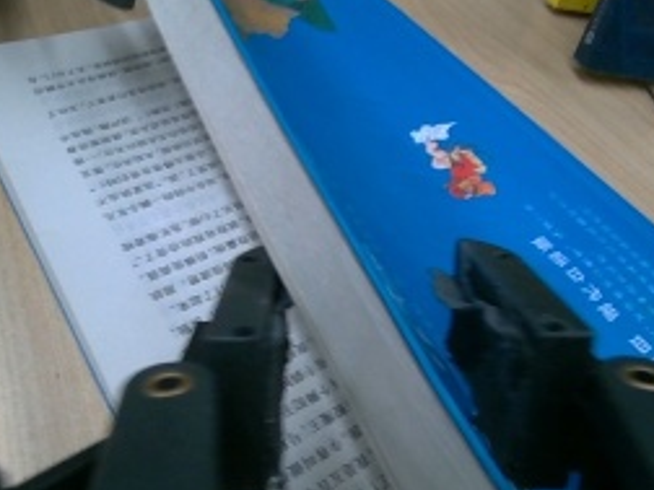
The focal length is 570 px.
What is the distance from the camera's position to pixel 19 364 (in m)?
0.156

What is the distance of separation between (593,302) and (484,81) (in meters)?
0.121

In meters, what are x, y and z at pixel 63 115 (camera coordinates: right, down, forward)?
(-0.100, -0.049, 0.213)

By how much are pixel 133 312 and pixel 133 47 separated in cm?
13.2

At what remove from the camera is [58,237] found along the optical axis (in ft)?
0.596

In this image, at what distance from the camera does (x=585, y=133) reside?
0.839ft

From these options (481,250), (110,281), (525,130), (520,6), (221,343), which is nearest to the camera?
(221,343)

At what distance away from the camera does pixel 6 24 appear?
24.7 cm

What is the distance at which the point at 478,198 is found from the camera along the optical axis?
20.8cm

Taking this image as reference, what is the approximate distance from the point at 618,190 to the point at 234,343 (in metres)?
0.213

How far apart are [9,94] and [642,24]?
0.908 ft

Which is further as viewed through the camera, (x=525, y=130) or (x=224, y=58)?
(x=525, y=130)

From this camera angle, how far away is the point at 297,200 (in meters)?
0.093

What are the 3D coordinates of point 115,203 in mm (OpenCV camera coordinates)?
(-72, -14, 192)

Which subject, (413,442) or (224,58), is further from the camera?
(224,58)

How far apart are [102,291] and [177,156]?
0.061 meters

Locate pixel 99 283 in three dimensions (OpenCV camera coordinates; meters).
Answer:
(-0.070, 0.012, 0.173)

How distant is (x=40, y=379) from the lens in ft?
0.507

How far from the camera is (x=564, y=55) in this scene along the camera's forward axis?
0.293 metres

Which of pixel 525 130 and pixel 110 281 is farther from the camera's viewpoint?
pixel 525 130

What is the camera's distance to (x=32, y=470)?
0.140m

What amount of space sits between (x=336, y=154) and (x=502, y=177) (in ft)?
0.212

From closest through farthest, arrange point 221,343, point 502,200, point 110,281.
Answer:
point 221,343
point 110,281
point 502,200
